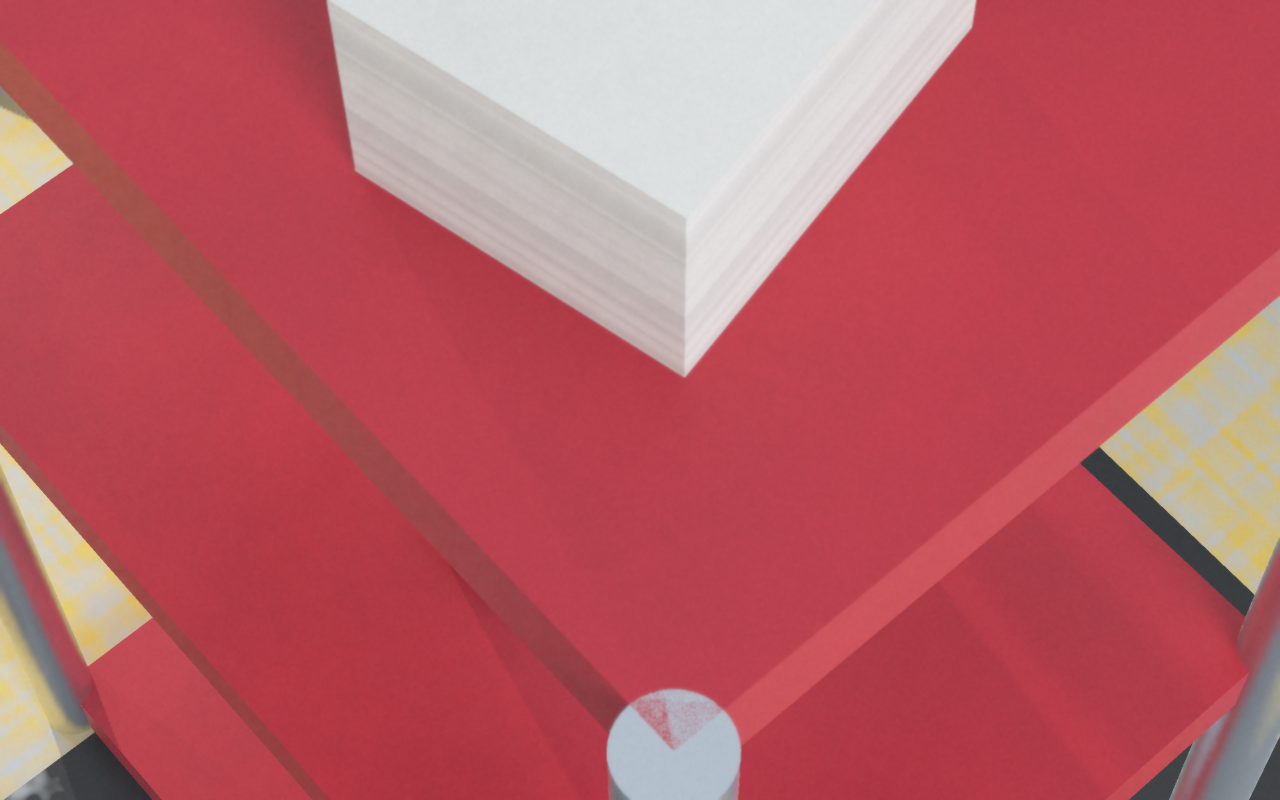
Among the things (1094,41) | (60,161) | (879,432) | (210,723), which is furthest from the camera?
(60,161)

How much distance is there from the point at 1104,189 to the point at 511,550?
86mm

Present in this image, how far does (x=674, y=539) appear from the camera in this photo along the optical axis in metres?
0.337

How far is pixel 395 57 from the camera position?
1.086ft

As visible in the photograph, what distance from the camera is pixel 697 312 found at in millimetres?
338

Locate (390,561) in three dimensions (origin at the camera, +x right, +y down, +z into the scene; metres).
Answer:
(-0.047, 0.030, 0.554)

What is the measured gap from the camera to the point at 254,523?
1.832 feet

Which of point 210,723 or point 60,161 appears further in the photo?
point 60,161

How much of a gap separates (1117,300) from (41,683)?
0.446 metres

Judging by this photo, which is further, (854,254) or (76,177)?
(76,177)

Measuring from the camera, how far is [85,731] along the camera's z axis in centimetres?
76.7

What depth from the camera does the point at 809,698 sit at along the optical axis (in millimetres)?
540

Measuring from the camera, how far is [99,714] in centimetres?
75.3

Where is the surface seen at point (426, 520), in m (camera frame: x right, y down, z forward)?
(-0.025, 0.014, 0.349)

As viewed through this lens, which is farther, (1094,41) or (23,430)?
(23,430)

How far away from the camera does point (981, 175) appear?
36.1 centimetres

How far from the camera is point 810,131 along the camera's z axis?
337 mm

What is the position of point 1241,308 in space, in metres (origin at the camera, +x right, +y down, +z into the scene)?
(0.074, -0.011, 0.362)

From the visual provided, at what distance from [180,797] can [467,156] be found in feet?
1.423

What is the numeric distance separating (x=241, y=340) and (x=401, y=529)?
19.3 centimetres

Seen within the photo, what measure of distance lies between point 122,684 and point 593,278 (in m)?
0.442

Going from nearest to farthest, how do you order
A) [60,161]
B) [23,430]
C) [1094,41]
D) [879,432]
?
[879,432] → [1094,41] → [23,430] → [60,161]

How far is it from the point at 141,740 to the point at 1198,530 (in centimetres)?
28.6
